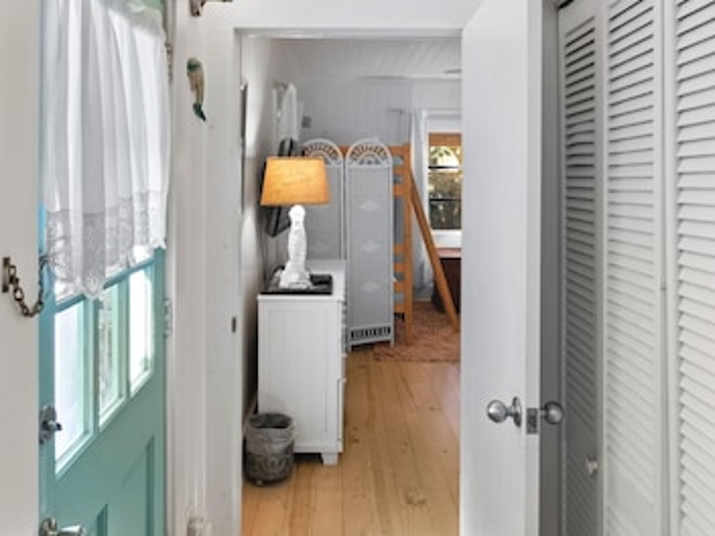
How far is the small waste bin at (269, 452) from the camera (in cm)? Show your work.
Edges: (269, 412), (269, 484)
Actual span ≈ 33.7 cm
Span in pixels = 484 − 412 = 72 px
Focal length ≈ 680 px
Distance = focal length × actual span ÷ span in pixels = 680 × 33.7 ÷ 72 = 318.3 cm
